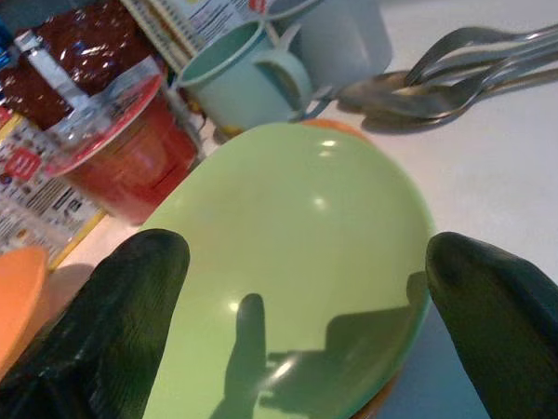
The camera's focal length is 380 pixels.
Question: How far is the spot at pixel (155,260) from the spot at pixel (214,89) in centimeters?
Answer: Best guess: 23.0 cm.

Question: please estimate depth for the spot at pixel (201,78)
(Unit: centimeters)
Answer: About 27.9 cm from the camera.

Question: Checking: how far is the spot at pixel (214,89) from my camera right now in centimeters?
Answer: Maybe 28.6 cm.

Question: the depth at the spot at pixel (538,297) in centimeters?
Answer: Its depth is about 6.5 cm.

